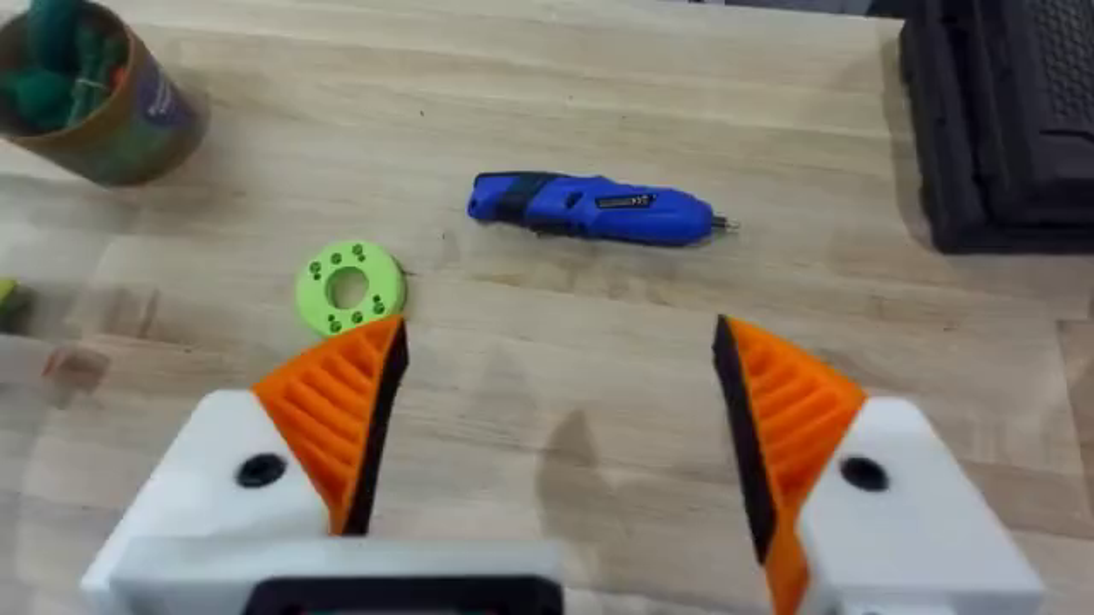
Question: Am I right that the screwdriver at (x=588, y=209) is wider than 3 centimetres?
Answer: Yes.

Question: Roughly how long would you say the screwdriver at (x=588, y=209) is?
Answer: 22.2 centimetres.

